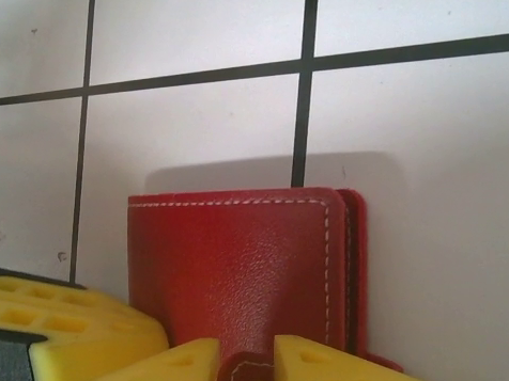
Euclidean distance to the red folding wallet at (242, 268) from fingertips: 24 millimeters
